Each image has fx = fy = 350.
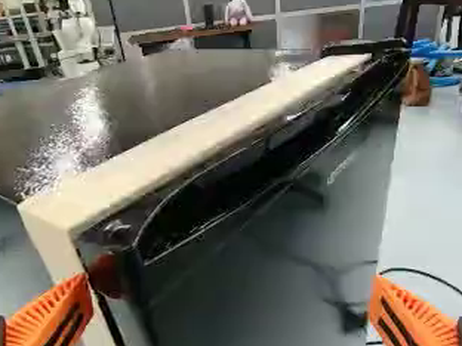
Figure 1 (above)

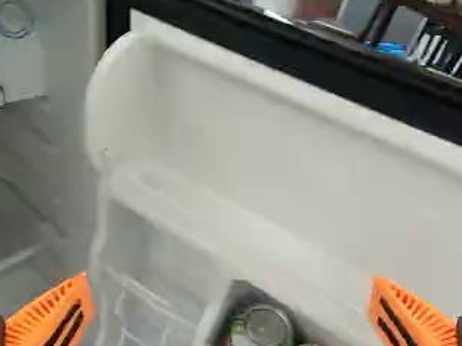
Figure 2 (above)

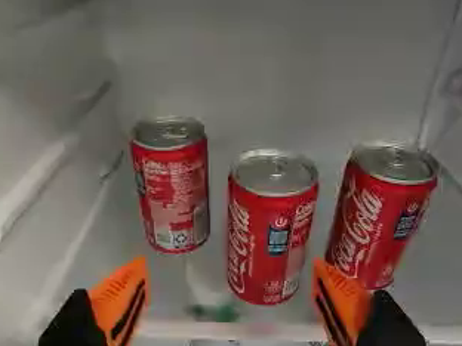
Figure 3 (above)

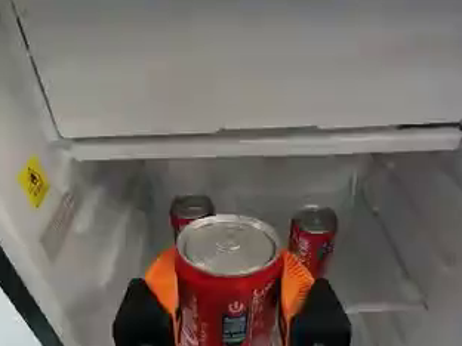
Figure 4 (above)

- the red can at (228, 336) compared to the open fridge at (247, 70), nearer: the red can
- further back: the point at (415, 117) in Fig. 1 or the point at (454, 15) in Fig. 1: the point at (454, 15) in Fig. 1
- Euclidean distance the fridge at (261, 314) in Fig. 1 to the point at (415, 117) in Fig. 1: 109.0 inches
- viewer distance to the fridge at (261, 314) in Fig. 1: 10.2 inches
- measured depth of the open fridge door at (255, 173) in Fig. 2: 12.8 inches
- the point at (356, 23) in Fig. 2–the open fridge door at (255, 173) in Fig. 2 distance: 149.4 inches
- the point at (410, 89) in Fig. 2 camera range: 9.4 inches
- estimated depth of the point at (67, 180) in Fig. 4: 12.4 inches
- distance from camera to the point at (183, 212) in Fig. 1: 7.2 inches
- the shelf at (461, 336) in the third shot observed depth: 9.3 inches
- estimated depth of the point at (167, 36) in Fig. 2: 12.0 inches
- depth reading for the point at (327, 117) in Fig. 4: 11.5 inches
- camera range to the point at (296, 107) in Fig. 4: 11.2 inches
